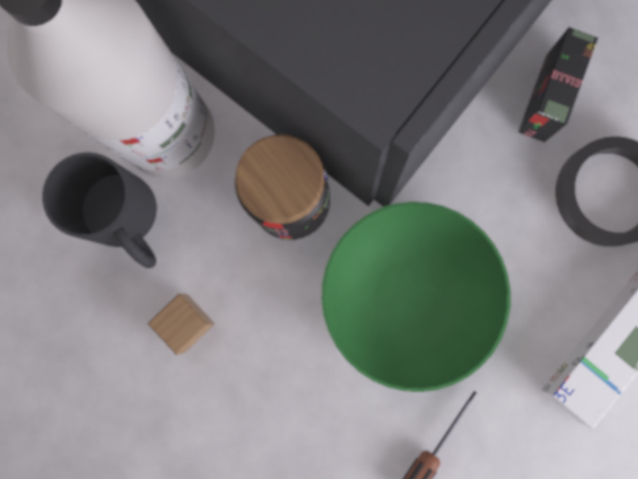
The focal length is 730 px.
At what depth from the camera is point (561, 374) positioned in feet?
2.068

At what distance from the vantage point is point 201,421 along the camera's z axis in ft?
2.151

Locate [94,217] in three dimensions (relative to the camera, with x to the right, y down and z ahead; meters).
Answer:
(-0.206, -0.020, 0.672)

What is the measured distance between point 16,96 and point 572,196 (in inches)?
20.58

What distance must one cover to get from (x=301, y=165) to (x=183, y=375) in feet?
0.778

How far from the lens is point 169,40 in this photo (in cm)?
63.0

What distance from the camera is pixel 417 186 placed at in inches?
26.33

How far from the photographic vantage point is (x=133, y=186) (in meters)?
0.604

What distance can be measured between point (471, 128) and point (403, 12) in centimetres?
25.5

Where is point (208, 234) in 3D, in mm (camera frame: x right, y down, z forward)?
(-102, -4, 671)

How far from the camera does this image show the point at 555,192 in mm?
662

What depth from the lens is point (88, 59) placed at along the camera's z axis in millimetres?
418

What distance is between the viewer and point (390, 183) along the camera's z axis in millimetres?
544

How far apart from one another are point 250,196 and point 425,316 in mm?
208

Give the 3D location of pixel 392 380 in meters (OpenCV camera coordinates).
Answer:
(0.062, 0.119, 0.614)

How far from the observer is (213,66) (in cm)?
58.7
